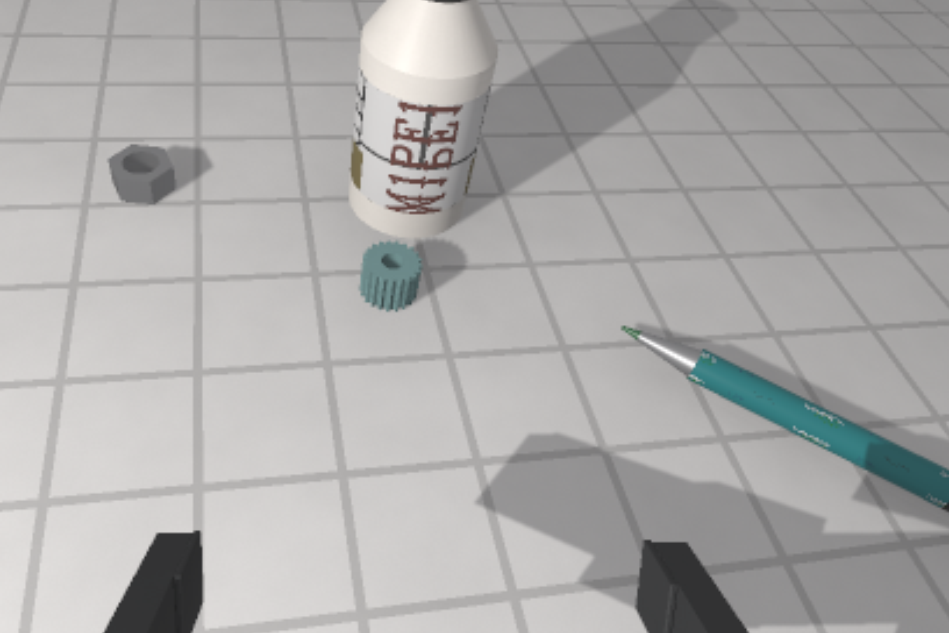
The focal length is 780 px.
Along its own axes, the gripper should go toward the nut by 11.5 centimetres left and 6.6 centimetres up.
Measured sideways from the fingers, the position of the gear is 0.7 centimetres left.
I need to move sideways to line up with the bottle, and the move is 0.6 centimetres right.
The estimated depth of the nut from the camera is 34.9 centimetres.
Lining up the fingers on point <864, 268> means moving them 22.6 centimetres right and 2.3 centimetres up.
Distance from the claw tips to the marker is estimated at 20.0 centimetres.
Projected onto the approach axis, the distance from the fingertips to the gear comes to 15.7 centimetres.
